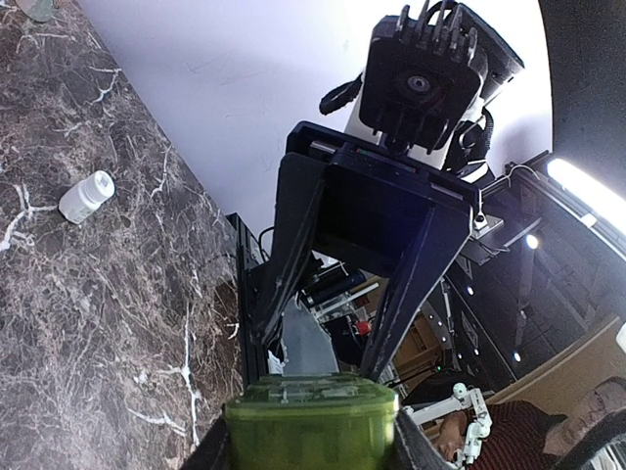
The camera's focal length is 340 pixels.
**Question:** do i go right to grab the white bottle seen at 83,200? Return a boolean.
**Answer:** false

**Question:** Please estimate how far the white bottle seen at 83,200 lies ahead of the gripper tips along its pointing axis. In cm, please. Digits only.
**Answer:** 16.8

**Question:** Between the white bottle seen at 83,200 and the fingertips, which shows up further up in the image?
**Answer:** the white bottle seen at 83,200

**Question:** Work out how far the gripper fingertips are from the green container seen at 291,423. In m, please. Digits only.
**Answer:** 0.031

